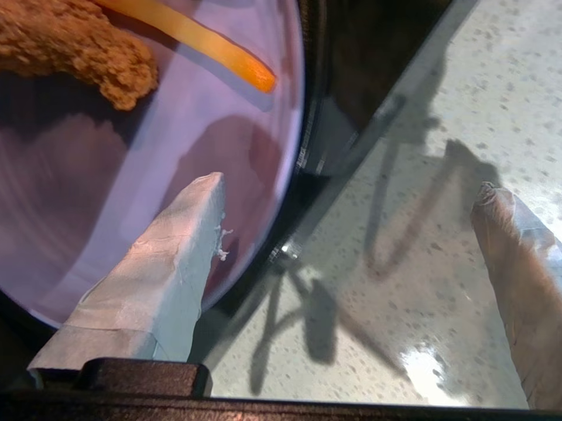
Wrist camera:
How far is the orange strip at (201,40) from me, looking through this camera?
Somewhere near 5.8 inches.
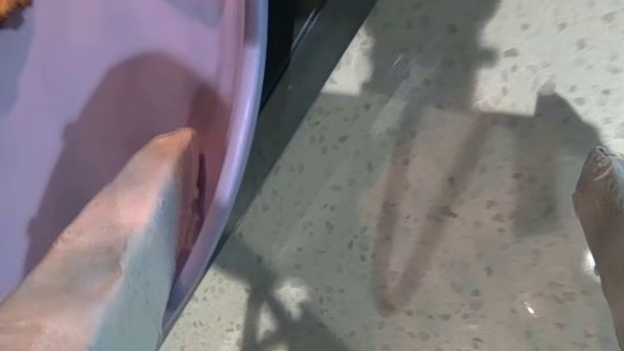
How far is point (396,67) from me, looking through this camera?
Somewhere near 6.9 inches.
